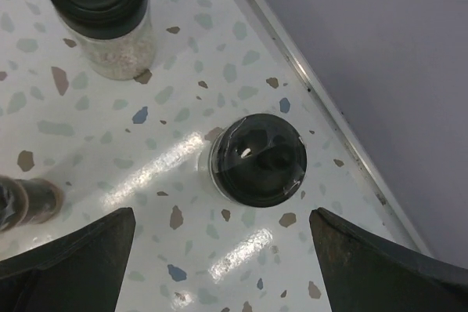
[INFO] side shift to align with the bottle @ 106,17 (cm; positive means right): -7
[INFO] TCP to the bottle @ 106,17 along tool axis (cm): 12
